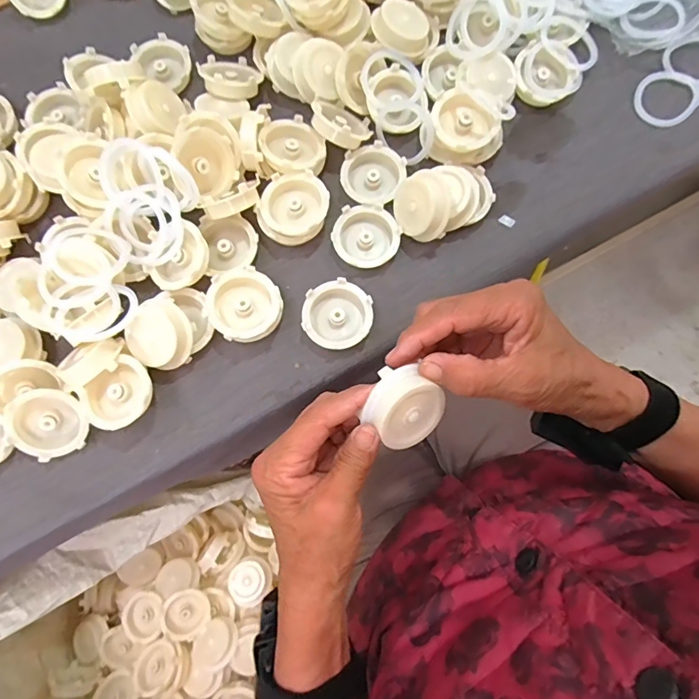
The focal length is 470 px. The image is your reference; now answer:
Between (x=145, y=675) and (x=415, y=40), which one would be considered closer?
(x=415, y=40)

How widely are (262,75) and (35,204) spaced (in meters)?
0.24

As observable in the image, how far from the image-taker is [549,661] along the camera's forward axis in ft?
0.66

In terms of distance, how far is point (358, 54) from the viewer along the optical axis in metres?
0.43

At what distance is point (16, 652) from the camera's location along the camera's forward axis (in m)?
0.52

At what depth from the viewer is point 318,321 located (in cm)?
40.2

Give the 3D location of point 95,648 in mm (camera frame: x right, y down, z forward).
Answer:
(-331, 390, 610)

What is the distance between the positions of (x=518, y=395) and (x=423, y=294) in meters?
0.17

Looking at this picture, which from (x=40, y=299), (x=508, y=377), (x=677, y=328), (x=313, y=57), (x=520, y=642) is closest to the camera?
(x=520, y=642)

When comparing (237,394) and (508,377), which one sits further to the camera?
(237,394)

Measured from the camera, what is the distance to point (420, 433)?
29.2 centimetres

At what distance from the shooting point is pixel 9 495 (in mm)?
392

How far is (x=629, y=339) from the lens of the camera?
1121 mm

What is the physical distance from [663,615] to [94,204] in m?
0.46

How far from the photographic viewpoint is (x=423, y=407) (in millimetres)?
286

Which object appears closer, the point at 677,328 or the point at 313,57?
the point at 313,57

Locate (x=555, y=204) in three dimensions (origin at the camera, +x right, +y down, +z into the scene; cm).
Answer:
(19.3, -13.6, 43.8)

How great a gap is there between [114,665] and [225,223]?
0.58m

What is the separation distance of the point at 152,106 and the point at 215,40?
0.375 feet

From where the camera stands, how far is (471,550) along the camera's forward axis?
11.58 inches

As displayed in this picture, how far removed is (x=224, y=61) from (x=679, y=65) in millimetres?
447

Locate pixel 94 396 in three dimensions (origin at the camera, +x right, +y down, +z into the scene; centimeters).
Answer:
(-20.6, 3.8, 37.8)

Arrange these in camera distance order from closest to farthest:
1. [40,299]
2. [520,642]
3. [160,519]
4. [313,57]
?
[520,642]
[40,299]
[313,57]
[160,519]
